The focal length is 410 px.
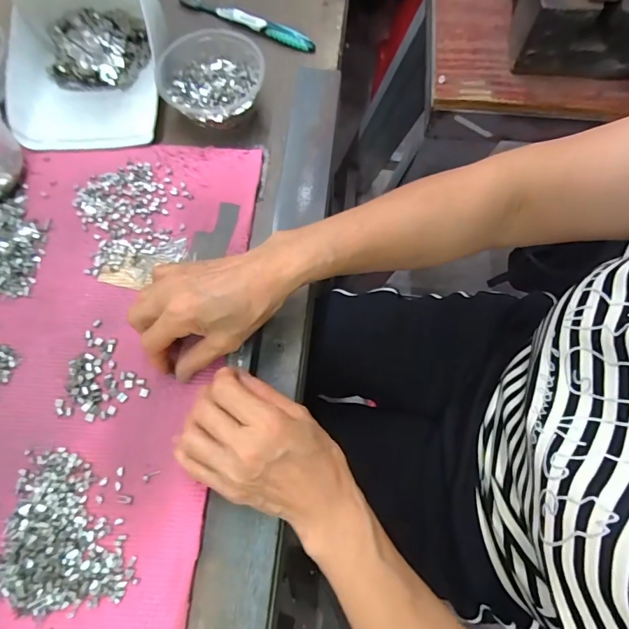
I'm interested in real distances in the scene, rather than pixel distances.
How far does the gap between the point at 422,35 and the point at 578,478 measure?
0.732 m

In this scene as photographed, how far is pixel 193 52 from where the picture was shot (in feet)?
1.394

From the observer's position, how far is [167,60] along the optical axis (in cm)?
41.9

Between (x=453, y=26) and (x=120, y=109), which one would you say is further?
(x=453, y=26)

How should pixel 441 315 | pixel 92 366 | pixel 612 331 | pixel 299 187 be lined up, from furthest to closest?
pixel 441 315 → pixel 299 187 → pixel 92 366 → pixel 612 331

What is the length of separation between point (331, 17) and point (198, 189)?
29.2 cm

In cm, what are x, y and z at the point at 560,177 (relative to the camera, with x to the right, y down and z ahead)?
(17.4, -9.7, 28.6)

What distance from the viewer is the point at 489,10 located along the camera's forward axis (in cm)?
54.4

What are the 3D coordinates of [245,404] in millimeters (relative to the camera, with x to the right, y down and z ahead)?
(-46, 61, 272)

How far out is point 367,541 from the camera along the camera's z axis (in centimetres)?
26.5

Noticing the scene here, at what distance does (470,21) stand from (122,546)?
2.290ft

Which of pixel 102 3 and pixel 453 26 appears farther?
pixel 453 26

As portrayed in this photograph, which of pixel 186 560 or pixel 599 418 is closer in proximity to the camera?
pixel 599 418

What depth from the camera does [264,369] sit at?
36.6 cm

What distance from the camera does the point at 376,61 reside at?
4.224 feet

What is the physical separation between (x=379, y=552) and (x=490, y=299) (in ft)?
1.199

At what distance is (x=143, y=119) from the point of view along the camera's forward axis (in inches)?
16.91

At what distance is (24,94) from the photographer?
16.70 inches

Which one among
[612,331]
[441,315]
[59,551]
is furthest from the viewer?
[441,315]

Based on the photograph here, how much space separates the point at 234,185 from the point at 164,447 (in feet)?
0.834

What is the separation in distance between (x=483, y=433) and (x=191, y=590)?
286mm

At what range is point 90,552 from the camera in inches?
11.99

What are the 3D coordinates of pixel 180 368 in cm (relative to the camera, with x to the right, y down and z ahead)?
(-10.9, 4.4, 33.0)
